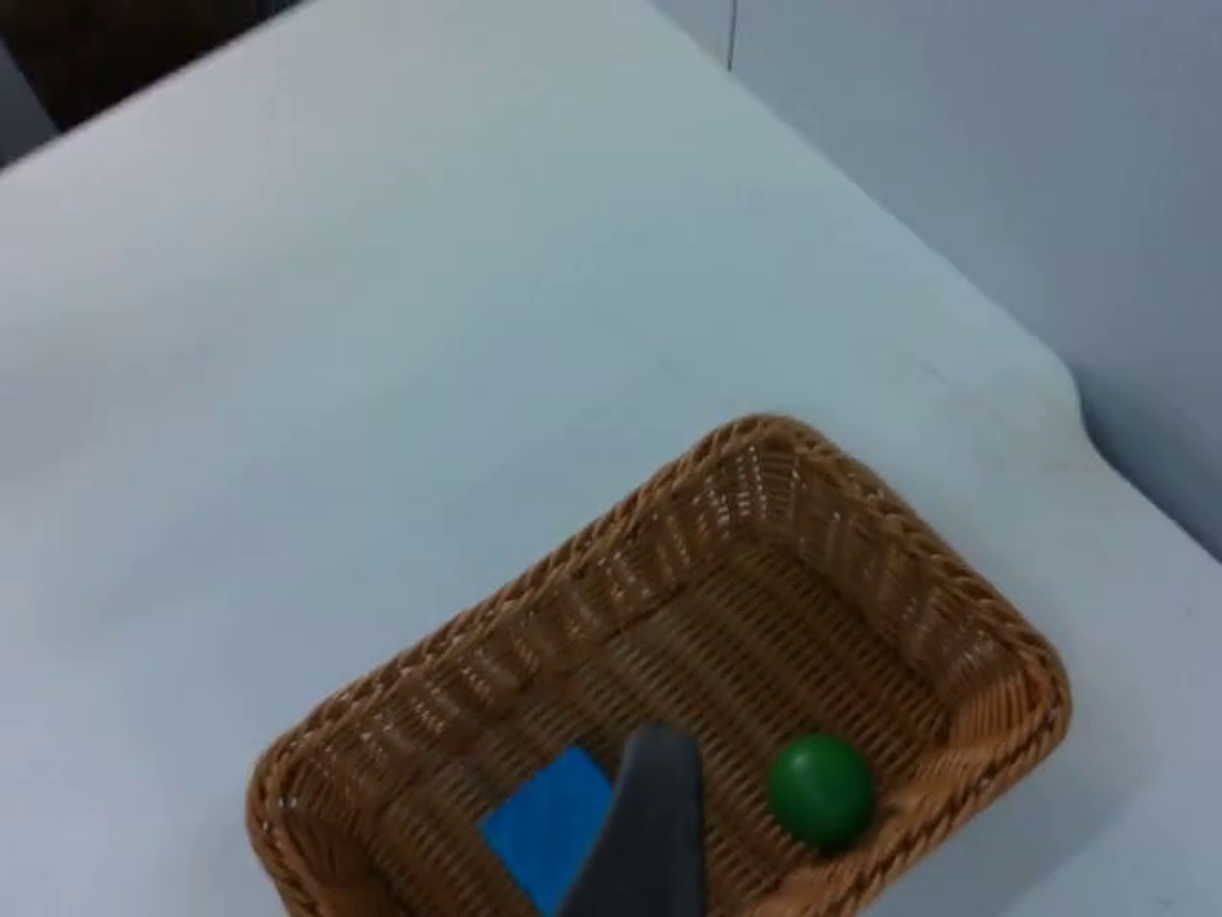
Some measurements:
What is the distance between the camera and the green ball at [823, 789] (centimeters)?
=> Maybe 46.3 centimeters.
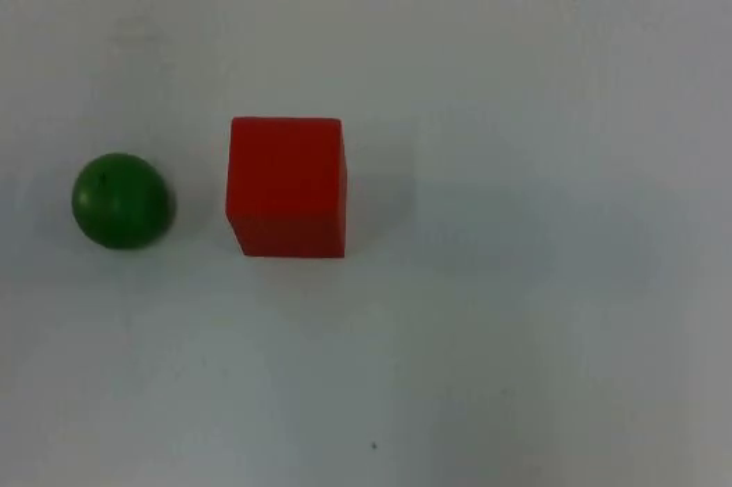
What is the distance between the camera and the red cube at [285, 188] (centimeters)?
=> Maybe 35.7 centimeters.
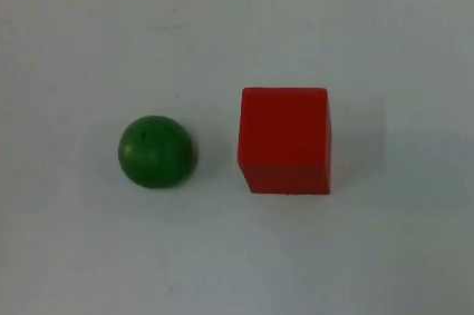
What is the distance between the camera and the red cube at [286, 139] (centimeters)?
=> Maybe 36.8 centimeters.
